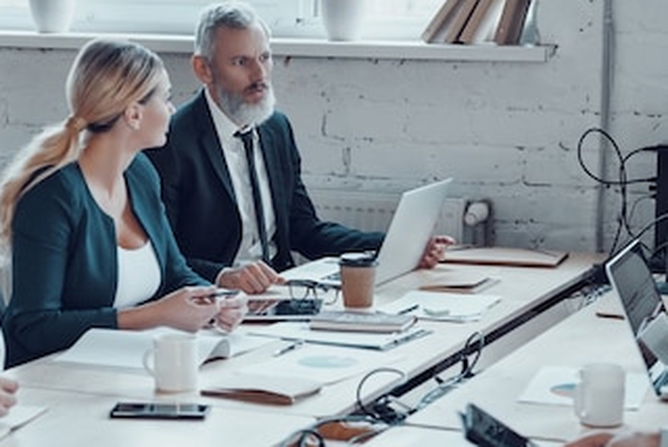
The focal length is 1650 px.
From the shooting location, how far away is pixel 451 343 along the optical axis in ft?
10.9

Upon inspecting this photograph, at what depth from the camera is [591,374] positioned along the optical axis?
8.60ft

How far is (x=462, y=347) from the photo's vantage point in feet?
11.0

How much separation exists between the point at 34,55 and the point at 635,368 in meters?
2.78

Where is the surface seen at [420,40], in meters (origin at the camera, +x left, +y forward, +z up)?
(-0.26, 5.00, 0.55)

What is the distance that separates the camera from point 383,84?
194 inches

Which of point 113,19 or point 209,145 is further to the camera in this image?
point 113,19

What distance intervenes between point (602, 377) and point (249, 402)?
0.60m

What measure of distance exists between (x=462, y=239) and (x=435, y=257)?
545mm

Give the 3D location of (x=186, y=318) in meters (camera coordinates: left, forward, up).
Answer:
(0.30, 3.35, -0.19)

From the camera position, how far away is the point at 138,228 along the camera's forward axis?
383cm

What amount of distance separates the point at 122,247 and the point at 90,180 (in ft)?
0.54

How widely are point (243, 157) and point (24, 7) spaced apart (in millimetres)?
1379

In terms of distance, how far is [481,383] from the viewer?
116 inches

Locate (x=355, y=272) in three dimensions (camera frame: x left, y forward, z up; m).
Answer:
(-0.05, 3.59, -0.11)

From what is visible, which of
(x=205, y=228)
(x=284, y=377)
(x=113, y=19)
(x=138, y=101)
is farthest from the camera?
(x=113, y=19)

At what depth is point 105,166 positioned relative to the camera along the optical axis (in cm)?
373

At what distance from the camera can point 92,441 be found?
251 cm

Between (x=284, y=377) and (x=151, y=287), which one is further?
(x=151, y=287)

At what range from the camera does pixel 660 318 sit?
3126 millimetres

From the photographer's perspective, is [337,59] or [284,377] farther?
[337,59]

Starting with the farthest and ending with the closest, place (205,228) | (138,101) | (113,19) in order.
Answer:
(113,19)
(205,228)
(138,101)

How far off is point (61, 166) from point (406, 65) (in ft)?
5.13
